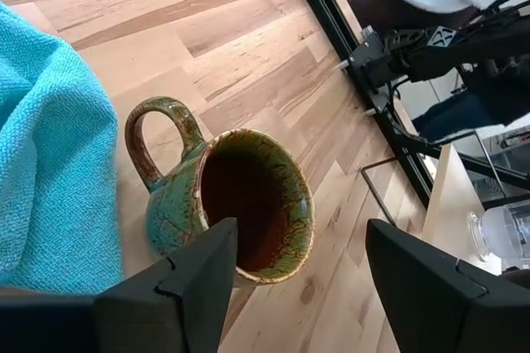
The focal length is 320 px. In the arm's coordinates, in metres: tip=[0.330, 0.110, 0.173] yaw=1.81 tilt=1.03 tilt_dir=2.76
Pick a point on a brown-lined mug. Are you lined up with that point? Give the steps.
Brown-lined mug: at (236, 177)
Spot straight below the gripper: (113, 281)
Error right in the image ~ 0.056 m
Error up in the image ~ 0.080 m
Image right, in the arm's axes = (cos(yaw), sin(yaw)) = (cos(1.81), sin(1.81)) = (-0.237, 0.972)
Image up, in the arm's axes = (-sin(yaw), cos(yaw)) = (-0.972, -0.237)
Move = error right * image right + error up * image up = 0.056 * (-0.237, 0.972) + 0.080 * (-0.972, -0.237) = (-0.091, 0.035) m
Goal = tip + move = (0.330, 0.110) + (-0.091, 0.035) = (0.239, 0.145) m
Length of the move = sqrt((-0.091)**2 + 0.035**2) = 0.097 m
Lined up (within 0.02 m)? 0.097 >= 0.02, so no
